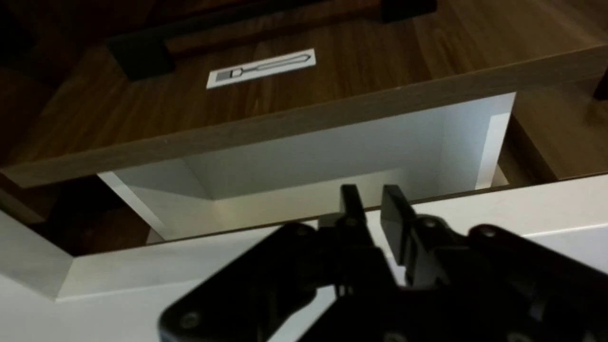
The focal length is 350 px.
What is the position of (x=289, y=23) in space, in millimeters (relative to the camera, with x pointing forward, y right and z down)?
(258, -12, -111)

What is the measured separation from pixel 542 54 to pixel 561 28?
2.6 centimetres

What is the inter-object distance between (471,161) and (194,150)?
8.36 inches

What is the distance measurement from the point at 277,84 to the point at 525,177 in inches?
8.04

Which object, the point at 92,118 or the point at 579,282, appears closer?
the point at 579,282

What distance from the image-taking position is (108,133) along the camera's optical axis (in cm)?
21.6

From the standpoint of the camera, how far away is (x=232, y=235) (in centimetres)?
27.7

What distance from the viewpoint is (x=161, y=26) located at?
22.6cm

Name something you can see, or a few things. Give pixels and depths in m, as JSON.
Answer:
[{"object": "white label", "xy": [261, 69], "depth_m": 0.226}, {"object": "dark bar handle", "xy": [223, 19], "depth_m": 0.222}]

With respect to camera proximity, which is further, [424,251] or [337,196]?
[337,196]

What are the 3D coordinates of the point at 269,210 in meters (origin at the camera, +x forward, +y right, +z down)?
(0.425, -0.045, 0.046)

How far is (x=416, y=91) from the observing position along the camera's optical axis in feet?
0.62

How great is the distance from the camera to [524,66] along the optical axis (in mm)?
181

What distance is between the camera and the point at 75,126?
0.754 ft

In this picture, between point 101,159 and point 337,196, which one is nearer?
point 101,159

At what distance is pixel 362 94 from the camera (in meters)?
0.19

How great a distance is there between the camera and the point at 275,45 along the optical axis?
241mm

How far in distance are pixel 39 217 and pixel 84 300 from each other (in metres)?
0.07
